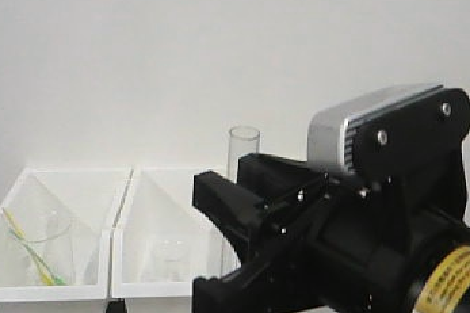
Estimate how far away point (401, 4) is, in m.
0.893
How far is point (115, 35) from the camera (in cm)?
89.2
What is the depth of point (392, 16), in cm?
89.9
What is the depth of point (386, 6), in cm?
89.4
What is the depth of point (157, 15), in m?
0.888
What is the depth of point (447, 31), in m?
0.912
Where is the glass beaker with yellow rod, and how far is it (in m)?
(48, 237), 0.985 m
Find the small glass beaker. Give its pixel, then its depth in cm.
(171, 256), 94.4 cm
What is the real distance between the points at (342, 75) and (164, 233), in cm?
35.2
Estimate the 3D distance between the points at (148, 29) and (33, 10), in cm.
15.3
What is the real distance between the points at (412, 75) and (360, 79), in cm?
7.2
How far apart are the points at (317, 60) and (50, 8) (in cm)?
36.3
